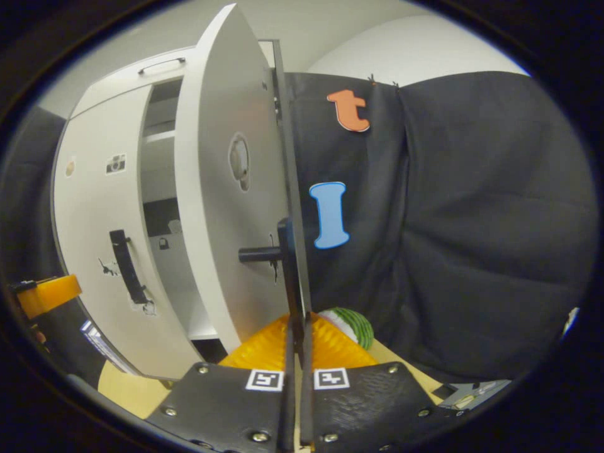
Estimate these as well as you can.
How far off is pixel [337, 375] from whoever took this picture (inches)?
2 inches

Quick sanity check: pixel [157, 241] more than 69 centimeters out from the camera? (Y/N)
N

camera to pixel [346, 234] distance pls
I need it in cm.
87 centimeters

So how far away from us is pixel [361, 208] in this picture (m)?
0.88 meters

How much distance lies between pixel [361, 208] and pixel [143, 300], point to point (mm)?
868 millimeters

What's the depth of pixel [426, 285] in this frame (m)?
0.85 meters

